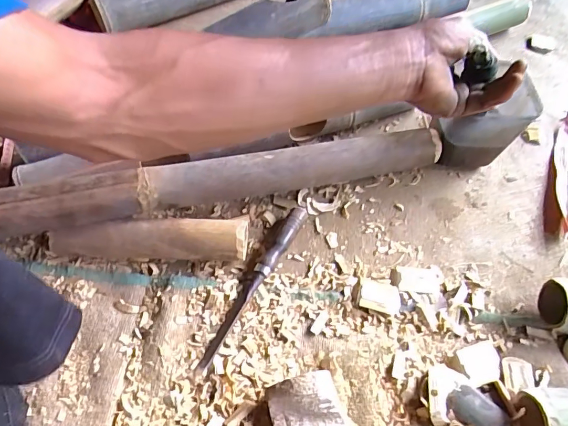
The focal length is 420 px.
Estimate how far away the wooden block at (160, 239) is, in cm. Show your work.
Edge pixels: (48, 242), (248, 238)
Real size ≈ 25.9 cm
Apparent size = √((248 - 48)² + (242 - 238)²) = 200 px
Distance from the camera = focal length · real size / apparent size = 420 · 25.9 / 200 = 54.4 cm
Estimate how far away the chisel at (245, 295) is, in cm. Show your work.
Edge pixels: (302, 208), (196, 368)
Real size ≈ 23.7 cm
Apparent size = √((302 - 196)² + (368 - 208)²) = 192 px
Distance from the camera = focal length · real size / apparent size = 420 · 23.7 / 192 = 51.8 cm
